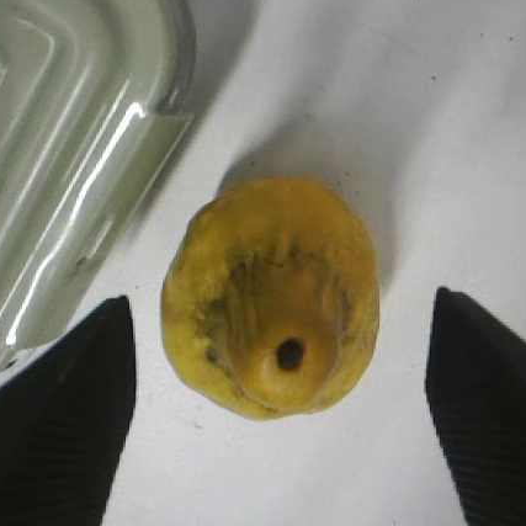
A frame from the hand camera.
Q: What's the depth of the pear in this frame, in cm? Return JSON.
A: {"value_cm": 13.7}
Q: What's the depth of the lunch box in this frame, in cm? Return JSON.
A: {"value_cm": 15.2}
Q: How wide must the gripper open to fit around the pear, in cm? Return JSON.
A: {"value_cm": 6.3}
